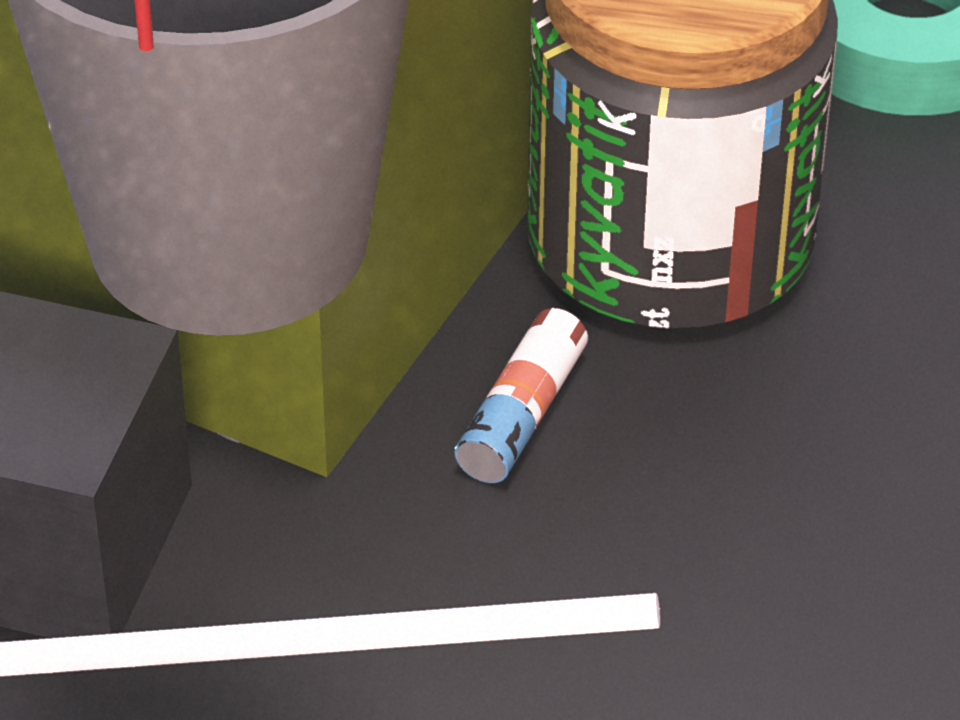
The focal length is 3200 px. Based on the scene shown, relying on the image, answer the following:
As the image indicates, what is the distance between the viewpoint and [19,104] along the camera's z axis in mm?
745

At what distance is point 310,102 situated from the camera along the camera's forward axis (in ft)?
1.812

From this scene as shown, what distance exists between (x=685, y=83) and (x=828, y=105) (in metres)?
0.054

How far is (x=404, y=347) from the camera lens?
2.628 ft

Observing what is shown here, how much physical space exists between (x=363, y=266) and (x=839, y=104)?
183 mm

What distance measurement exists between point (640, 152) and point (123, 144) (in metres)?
0.236

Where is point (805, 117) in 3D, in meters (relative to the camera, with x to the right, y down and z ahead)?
(0.079, -0.059, 0.778)

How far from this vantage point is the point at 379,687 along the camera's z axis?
2.421 ft

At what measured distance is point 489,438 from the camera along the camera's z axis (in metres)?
0.773

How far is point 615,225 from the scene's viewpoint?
0.791 m

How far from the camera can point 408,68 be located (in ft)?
2.428

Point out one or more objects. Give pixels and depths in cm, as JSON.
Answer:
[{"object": "battery", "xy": [521, 396], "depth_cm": 78.3}]

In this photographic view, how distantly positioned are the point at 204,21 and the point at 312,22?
8.1cm

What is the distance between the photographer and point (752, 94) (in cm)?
76.3

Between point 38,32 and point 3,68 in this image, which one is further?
point 3,68

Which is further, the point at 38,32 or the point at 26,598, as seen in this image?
the point at 26,598

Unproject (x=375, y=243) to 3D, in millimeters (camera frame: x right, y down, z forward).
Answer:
(-25, -28, 759)

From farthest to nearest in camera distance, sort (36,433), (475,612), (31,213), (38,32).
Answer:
(31,213) > (36,433) > (38,32) > (475,612)
